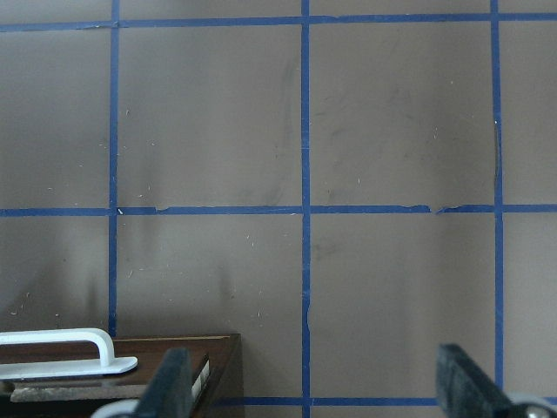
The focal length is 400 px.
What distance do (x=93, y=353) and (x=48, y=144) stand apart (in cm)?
26.7

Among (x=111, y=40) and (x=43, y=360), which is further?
(x=111, y=40)

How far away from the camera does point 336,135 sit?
0.504 m

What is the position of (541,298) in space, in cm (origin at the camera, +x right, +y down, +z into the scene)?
(32.2, 10.8, 49.5)

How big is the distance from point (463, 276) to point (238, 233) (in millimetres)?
284

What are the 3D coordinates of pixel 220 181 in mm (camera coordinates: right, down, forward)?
(-74, -36, 507)

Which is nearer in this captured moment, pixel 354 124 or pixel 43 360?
pixel 43 360

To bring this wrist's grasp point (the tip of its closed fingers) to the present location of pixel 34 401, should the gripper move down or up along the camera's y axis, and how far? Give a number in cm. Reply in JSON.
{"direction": "down", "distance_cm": 9.1}

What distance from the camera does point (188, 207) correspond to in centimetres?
50.8

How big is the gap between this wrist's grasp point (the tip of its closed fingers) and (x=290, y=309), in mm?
349

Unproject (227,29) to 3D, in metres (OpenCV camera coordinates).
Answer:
(-0.066, -0.228, 0.508)

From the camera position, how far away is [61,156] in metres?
0.512

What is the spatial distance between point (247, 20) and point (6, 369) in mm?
461

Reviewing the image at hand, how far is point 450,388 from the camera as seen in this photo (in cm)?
13.3

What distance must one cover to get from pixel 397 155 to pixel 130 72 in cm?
35.1

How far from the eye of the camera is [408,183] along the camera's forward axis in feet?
1.645

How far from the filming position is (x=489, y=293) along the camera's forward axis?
0.497 metres

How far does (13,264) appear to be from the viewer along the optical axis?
20.16 inches

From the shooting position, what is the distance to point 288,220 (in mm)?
505

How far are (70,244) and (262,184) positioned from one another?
255 mm

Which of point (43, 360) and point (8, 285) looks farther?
point (8, 285)

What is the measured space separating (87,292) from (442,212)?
45.5 cm

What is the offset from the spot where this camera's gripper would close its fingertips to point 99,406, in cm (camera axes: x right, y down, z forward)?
(-15.3, 9.6, 15.5)

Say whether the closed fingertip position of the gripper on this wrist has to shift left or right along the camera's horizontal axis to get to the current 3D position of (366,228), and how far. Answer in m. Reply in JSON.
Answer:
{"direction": "right", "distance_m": 0.096}

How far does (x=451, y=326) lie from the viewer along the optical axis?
49.8 cm
